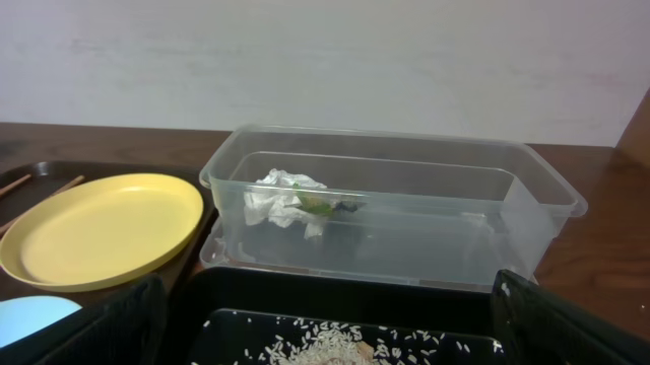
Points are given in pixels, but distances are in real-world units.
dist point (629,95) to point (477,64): 0.276 metres
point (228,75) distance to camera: 0.559 metres
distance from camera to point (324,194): 0.269 metres
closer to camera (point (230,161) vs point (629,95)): Point (230,161)
